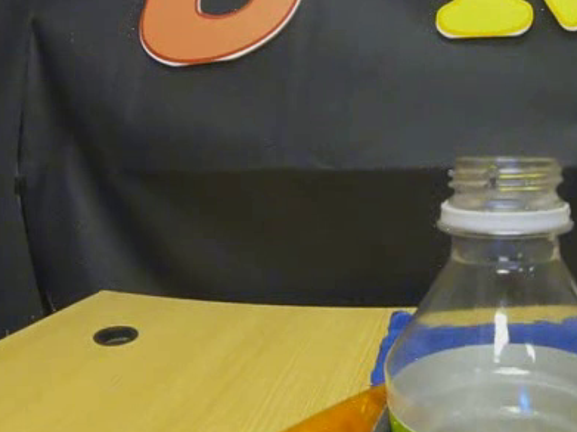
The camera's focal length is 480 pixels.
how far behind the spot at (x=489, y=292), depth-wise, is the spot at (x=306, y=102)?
16.3 inches
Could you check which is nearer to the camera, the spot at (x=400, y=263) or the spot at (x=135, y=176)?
The spot at (x=400, y=263)
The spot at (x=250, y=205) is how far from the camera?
21.7 inches
